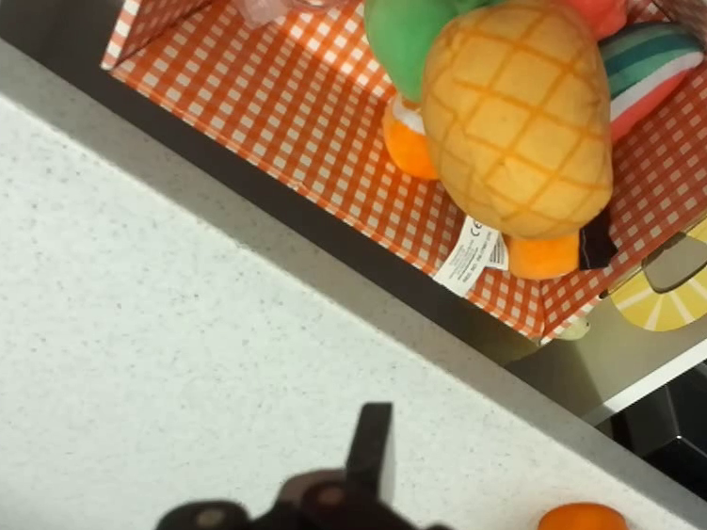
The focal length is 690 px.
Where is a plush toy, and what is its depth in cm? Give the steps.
Position in the image: (515, 90)
Edge pixels: (424, 124), (608, 115)
Span in pixels = √((608 - 424)² + (124 - 115)²) = 184 px
Actual span ≈ 7.4 cm
Distance = focal length × actual span / span in pixels = 690 × 7.4 / 184 = 27.8 cm
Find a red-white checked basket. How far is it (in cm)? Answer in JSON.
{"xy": [281, 86], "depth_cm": 34.6}
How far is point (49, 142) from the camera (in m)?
0.249
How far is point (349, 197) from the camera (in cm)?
34.2
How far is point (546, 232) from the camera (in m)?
0.295
